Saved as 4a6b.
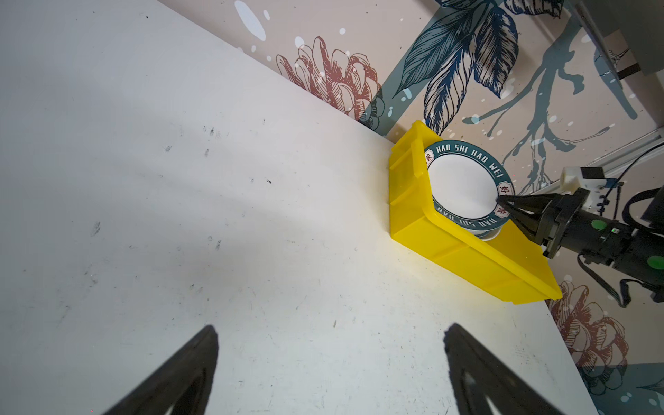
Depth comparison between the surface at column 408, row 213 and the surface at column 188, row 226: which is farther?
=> The surface at column 408, row 213
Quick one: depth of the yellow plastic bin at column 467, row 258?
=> 16.0 inches
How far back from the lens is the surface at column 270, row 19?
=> 16.5 inches
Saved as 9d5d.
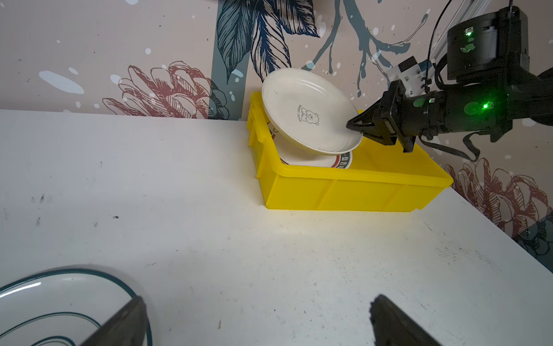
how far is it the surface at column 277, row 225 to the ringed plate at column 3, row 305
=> 12.6 inches
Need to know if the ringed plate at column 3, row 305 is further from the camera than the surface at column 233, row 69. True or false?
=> False
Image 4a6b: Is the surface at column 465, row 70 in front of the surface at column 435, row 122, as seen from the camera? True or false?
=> True
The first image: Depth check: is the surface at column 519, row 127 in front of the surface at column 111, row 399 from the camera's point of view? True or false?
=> False
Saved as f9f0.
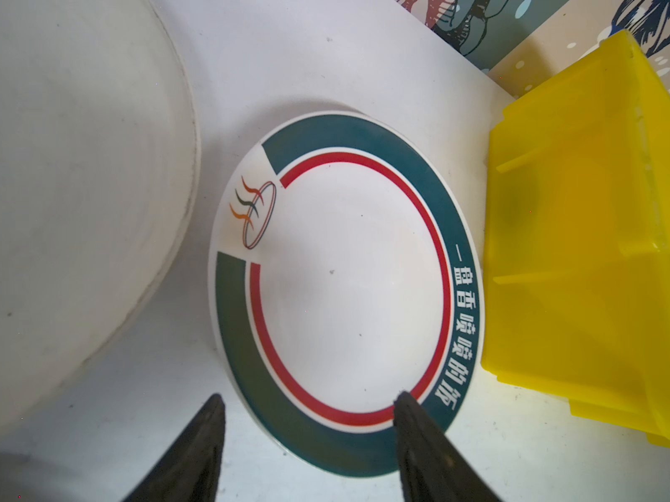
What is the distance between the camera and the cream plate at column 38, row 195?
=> 3.8 inches
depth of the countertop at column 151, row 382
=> 4.3 inches
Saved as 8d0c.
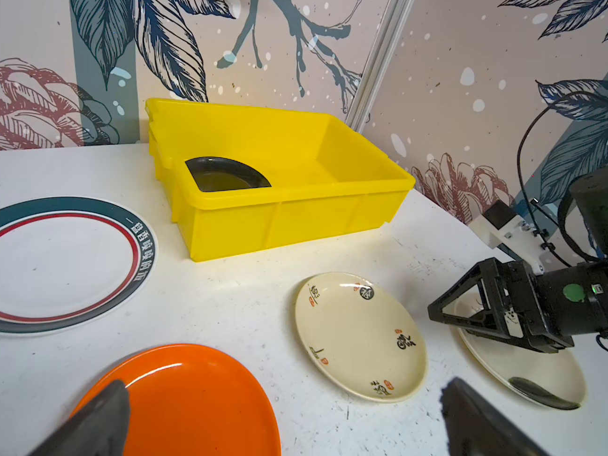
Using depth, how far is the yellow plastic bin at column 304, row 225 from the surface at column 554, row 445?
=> 13.4 inches
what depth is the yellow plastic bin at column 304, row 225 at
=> 17.2 inches
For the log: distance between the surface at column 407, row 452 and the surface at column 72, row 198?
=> 17.1 inches
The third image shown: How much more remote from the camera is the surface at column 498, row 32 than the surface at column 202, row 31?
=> 5.8 inches
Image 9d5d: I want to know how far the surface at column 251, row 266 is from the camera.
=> 12.2 inches
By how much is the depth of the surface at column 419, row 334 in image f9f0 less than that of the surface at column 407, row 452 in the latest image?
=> 4.2 inches
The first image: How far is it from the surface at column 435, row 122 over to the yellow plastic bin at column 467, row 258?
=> 13.0 inches
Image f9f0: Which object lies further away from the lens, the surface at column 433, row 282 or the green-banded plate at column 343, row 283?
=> The surface at column 433, row 282
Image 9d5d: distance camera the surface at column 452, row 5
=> 25.8 inches
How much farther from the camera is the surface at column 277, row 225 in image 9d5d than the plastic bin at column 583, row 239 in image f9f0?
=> 7.4 inches
